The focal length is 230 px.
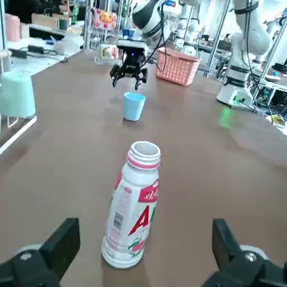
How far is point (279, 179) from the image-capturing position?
67.0cm

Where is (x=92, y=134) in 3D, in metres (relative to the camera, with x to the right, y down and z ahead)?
(-0.148, -0.027, 0.697)

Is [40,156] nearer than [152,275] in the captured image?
No

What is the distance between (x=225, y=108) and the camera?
3.972 feet

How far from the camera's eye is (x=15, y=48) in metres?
1.440

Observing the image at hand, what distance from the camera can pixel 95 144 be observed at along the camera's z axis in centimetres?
64.5

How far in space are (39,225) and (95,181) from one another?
0.149 metres

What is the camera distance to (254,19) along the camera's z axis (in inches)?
41.00

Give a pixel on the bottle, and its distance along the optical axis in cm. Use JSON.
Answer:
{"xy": [134, 206], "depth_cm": 28.9}

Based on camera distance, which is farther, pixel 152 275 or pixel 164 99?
pixel 164 99

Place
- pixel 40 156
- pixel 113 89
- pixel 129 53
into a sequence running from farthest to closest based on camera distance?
pixel 113 89, pixel 129 53, pixel 40 156

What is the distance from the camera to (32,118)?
2.221 feet

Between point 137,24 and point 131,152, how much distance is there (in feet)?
3.418

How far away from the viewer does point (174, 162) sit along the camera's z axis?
2.108ft

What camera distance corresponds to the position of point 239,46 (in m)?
1.188

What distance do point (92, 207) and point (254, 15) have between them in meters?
1.102

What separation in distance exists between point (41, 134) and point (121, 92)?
51.8 centimetres

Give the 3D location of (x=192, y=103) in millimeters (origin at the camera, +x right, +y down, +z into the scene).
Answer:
(252, -208, 1185)
